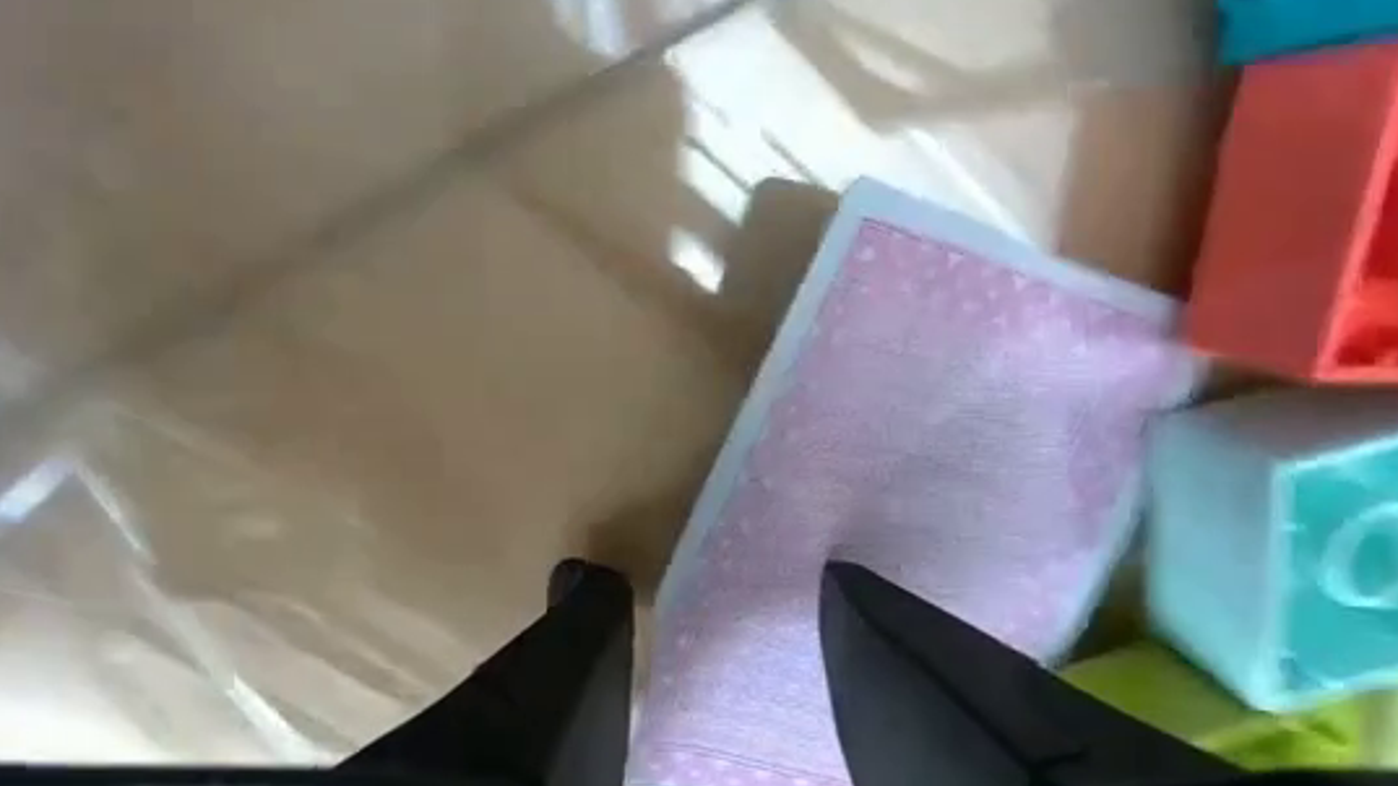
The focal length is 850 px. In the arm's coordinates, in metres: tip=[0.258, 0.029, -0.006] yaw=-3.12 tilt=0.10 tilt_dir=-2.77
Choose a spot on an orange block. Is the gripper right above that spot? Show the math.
Orange block: at (1355, 217)
Spot straight below the gripper: (733, 600)
Offset right in the picture ≈ 0.055 m
Offset up in the picture ≈ 0.050 m
Picture right, in the arm's axes = (cos(yaw), sin(yaw)) = (cos(-3.12), sin(-3.12)) = (-1.000, -0.022)
Picture up, in the arm's axes = (-sin(yaw), cos(yaw)) = (0.022, -1.000)
Move = offset right × picture right + offset up × picture up = 0.055 × (-1.000, -0.022) + 0.050 × (0.022, -1.000) = (-0.054, -0.051) m
New position = tip + move = (0.258, 0.029) + (-0.054, -0.051) = (0.204, -0.022) m
Distance to move = √((-0.054)² + (-0.051)²) = 0.074 m
Lined up (within 0.02 m)? 0.074 ≥ 0.02, so no
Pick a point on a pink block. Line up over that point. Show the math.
Pink block: at (925, 474)
Spot straight below the gripper: (733, 600)
Offset right in the picture ≈ 0.024 m
Offset up in the picture ≈ 0.016 m
Picture right, in the arm's axes = (cos(yaw), sin(yaw)) = (cos(-3.12), sin(-3.12)) = (-1.000, -0.022)
Picture up, in the arm's axes = (-sin(yaw), cos(yaw)) = (0.022, -1.000)
Move = offset right × picture right + offset up × picture up = 0.024 × (-1.000, -0.022) + 0.016 × (0.022, -1.000) = (-0.024, -0.017) m
New position = tip + move = (0.258, 0.029) + (-0.024, -0.017) = (0.234, 0.012) m
Distance to move = √((-0.024)² + (-0.017)²) = 0.029 m
Lined up to begin with (within 0.02 m)? 0.029 ≥ 0.02, so no
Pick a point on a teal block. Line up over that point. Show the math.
Teal block: at (1326, 568)
Spot straight below the gripper: (733, 600)
Offset right in the picture ≈ 0.068 m
Offset up in the picture ≈ 0.010 m
Picture right, in the arm's axes = (cos(yaw), sin(yaw)) = (cos(-3.12), sin(-3.12)) = (-1.000, -0.022)
Picture up, in the arm's axes = (-sin(yaw), cos(yaw)) = (0.022, -1.000)
Move = offset right × picture right + offset up × picture up = 0.068 × (-1.000, -0.022) + 0.010 × (0.022, -1.000) = (-0.068, -0.011) m
New position = tip + move = (0.258, 0.029) + (-0.068, -0.011) = (0.190, 0.018) m
Distance to move = √((-0.068)² + (-0.011)²) = 0.069 m
Lined up to begin with (within 0.02 m)? 0.069 ≥ 0.02, so no
